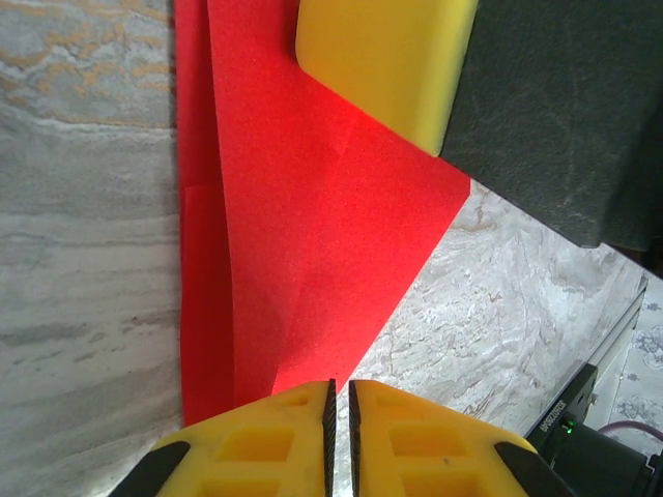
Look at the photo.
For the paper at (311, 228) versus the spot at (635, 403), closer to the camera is the paper at (311, 228).
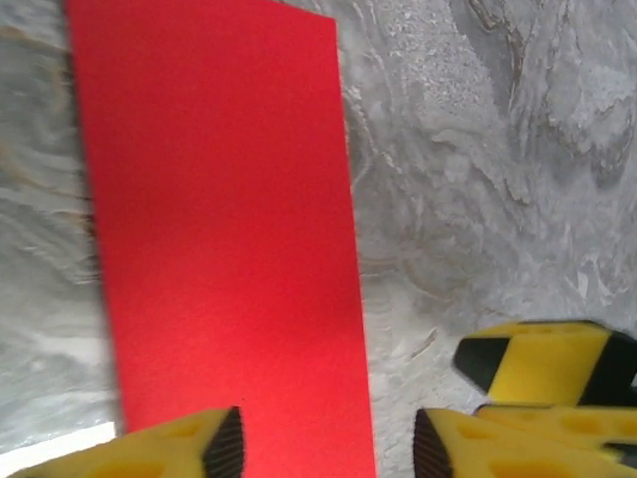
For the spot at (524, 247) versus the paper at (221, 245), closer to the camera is the paper at (221, 245).
